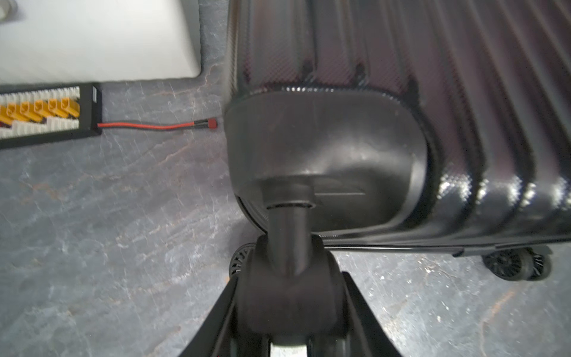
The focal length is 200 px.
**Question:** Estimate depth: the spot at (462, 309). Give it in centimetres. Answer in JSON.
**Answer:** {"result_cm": 27.6}

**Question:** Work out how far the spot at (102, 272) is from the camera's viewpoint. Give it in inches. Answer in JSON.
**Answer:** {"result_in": 8.9}

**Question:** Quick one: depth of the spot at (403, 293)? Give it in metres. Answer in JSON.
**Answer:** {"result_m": 0.270}

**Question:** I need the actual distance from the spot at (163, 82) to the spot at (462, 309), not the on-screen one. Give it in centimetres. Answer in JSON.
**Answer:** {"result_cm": 52.6}

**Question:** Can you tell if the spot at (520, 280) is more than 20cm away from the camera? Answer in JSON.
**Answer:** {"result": true}

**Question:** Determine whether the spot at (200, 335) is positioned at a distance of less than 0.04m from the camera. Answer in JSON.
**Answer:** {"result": false}

